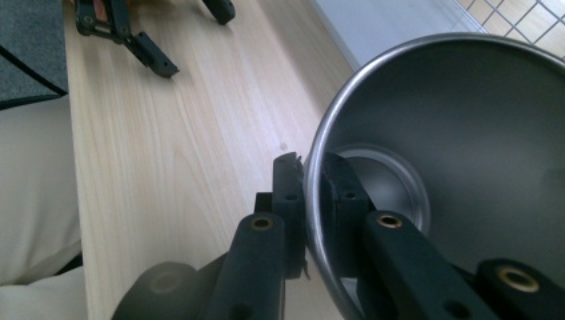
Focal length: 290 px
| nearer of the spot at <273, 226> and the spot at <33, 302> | spot at <273, 226> |
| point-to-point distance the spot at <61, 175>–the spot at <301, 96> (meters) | 0.267 |
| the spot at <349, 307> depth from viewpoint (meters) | 0.070 |
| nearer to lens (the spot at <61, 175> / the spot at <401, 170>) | spot at <401, 170> |
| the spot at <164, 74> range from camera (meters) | 0.243 |
